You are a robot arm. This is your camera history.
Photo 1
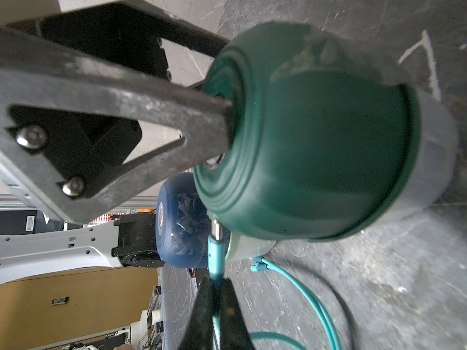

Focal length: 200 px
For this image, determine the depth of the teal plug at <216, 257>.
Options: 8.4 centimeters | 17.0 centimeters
8.4 centimeters
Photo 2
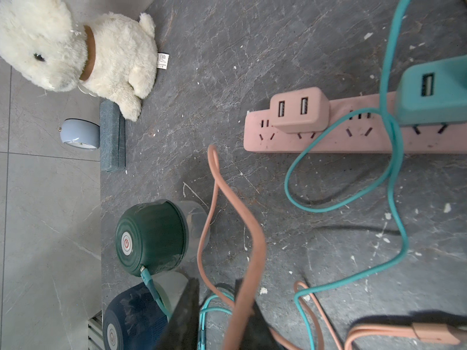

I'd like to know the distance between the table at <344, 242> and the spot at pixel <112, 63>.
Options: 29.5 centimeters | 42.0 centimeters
42.0 centimeters
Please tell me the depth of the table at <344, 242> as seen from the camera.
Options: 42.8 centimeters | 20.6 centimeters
20.6 centimeters
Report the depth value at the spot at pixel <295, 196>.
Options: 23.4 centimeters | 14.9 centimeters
23.4 centimeters
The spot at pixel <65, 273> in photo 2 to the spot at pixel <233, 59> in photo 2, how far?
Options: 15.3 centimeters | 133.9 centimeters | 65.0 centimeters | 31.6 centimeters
65.0 centimeters
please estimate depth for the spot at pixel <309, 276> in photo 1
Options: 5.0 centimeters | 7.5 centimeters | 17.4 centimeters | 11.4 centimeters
17.4 centimeters
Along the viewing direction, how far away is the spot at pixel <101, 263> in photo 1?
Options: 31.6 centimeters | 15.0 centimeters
31.6 centimeters
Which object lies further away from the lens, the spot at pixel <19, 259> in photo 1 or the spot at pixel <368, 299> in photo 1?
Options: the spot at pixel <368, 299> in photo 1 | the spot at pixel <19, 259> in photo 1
the spot at pixel <19, 259> in photo 1
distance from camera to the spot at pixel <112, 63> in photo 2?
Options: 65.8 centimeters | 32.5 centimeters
32.5 centimeters
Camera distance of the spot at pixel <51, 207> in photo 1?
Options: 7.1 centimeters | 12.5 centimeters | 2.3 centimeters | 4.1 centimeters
7.1 centimeters
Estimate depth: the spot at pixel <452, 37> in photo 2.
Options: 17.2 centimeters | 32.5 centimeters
17.2 centimeters
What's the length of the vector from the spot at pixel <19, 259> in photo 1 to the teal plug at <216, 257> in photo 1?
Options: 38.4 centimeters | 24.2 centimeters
38.4 centimeters
